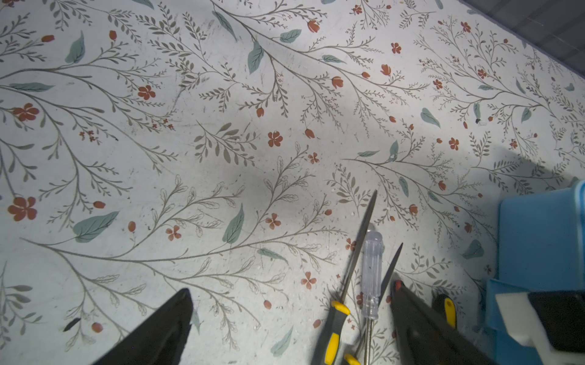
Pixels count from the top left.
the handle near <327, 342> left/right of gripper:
right
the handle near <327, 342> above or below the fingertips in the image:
below
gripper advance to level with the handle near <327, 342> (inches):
1.5
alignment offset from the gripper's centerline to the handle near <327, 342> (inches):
right by 1.2, down by 4.3
